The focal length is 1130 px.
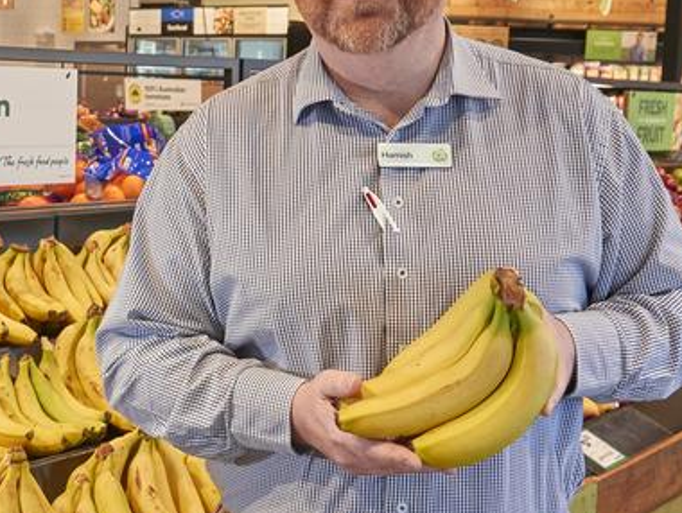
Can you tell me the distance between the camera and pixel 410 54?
5.00ft

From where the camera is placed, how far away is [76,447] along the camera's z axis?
2.54m

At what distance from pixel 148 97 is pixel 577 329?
107 inches

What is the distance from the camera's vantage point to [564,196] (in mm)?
1533

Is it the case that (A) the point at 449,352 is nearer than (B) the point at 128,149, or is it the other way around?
(A) the point at 449,352

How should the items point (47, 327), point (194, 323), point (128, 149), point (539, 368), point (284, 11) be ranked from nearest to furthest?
point (539, 368)
point (194, 323)
point (47, 327)
point (128, 149)
point (284, 11)

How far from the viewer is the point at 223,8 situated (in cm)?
1212

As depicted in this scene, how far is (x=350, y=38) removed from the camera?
1.46 m

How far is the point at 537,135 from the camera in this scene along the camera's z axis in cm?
156

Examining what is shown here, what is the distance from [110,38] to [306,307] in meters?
13.2

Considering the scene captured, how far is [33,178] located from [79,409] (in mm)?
765

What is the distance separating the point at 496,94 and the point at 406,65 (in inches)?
5.4

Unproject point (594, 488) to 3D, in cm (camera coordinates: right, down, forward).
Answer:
(59, 54, 266)

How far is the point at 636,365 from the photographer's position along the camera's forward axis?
4.96 ft

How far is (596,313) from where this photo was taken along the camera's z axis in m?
1.50

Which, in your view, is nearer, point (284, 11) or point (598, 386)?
point (598, 386)

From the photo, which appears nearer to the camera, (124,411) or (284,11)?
(124,411)

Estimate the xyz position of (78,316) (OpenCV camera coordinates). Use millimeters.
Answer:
(-692, 158, 2966)

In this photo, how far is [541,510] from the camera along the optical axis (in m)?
1.58

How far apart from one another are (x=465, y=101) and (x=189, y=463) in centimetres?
136

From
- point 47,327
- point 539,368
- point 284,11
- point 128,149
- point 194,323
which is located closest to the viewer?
point 539,368

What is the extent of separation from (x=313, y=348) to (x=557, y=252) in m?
0.35

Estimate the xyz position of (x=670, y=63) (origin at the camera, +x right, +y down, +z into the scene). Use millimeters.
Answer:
(2077, -1218, 7189)
